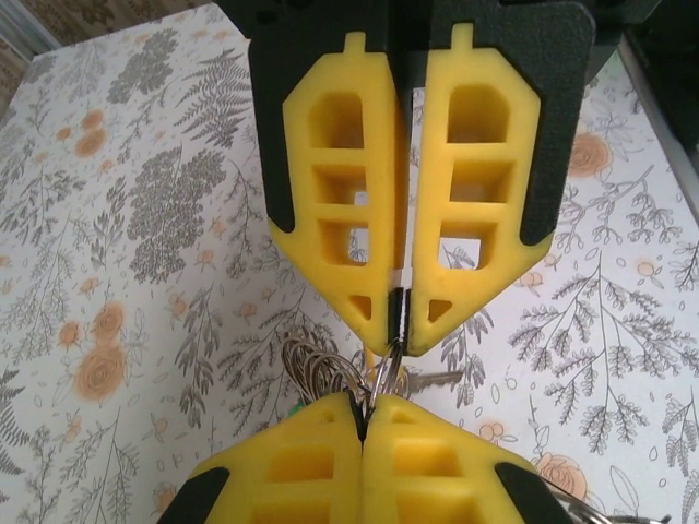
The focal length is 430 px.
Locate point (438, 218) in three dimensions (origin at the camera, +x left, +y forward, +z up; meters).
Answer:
(-0.016, 0.080, 0.008)

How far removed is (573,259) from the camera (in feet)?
0.90

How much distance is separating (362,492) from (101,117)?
22.36 inches

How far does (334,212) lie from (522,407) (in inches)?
8.30

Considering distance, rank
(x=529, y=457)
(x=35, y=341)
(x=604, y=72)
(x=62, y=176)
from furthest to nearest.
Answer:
(x=62, y=176) → (x=35, y=341) → (x=604, y=72) → (x=529, y=457)

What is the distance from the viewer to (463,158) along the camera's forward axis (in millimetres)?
76

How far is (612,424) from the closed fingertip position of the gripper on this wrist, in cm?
20.1

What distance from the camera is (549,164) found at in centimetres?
7.3

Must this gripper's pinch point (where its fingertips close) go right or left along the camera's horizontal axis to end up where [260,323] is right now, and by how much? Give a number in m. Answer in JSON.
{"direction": "left", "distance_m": 0.070}

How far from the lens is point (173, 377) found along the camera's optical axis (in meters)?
0.31

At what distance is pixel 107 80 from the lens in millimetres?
530

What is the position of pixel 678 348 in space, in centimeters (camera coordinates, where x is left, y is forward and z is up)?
(-18.3, 23.6, -4.8)

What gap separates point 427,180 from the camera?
78 mm

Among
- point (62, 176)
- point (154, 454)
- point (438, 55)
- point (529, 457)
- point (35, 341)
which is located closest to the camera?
point (438, 55)

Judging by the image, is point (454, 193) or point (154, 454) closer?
point (454, 193)

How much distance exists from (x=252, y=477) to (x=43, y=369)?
38.0 centimetres

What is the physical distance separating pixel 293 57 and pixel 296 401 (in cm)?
24.2

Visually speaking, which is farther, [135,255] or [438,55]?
[135,255]

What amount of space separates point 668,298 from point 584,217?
0.230 ft

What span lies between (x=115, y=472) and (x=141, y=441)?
2.5cm

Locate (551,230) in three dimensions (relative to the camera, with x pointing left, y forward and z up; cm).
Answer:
(-3.6, 7.7, 0.6)

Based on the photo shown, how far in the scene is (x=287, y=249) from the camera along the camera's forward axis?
0.293 ft

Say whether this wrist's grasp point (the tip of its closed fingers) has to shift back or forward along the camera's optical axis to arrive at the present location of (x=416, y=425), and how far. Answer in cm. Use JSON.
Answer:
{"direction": "back", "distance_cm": 1.8}

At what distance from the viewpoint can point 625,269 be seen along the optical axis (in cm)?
26.3

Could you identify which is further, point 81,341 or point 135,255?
point 135,255

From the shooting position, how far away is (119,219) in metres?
0.41

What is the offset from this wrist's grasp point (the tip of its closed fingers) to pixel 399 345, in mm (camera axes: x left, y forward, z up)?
(-8, 1, 16)
